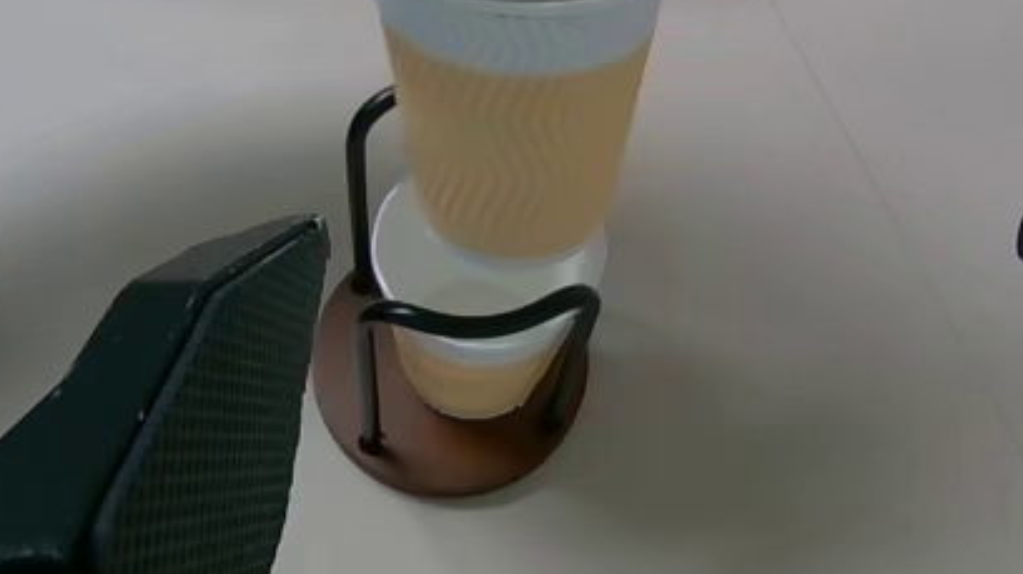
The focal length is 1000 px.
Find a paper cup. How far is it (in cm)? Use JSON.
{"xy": [520, 53], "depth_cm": 21.2}
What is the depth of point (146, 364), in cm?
6.8
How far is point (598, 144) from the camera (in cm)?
24.6
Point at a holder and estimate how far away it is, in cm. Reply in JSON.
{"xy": [437, 454], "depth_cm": 34.7}
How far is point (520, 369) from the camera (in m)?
0.314
